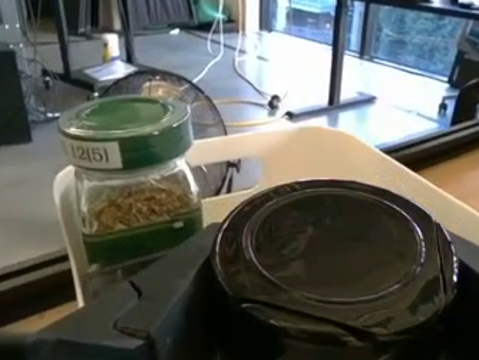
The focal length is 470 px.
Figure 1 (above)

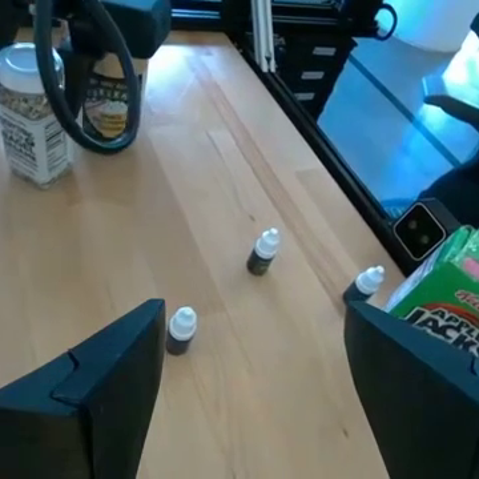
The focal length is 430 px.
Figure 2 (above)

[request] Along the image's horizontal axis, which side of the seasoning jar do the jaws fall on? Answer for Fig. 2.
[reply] Right.
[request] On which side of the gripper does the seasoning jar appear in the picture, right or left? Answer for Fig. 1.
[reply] Left.
